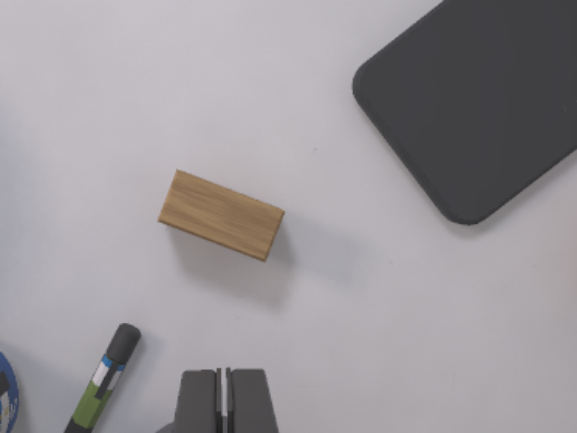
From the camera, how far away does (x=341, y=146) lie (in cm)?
23.5

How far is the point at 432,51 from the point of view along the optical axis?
0.23 metres

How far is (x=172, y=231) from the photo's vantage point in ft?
0.76

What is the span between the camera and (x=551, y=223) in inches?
9.64

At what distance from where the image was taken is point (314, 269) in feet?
0.78

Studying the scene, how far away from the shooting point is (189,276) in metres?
0.23

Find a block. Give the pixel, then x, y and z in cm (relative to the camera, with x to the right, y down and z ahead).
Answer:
(221,215), at (-2.2, 0.0, 20.6)

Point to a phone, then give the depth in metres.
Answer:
[556,34], 0.232 metres

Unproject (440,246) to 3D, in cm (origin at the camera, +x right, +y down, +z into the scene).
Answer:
(5.5, 1.1, 24.1)

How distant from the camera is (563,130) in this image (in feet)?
0.77

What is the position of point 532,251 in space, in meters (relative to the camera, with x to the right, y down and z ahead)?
(0.089, 0.013, 0.245)

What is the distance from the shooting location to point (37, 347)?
0.23m
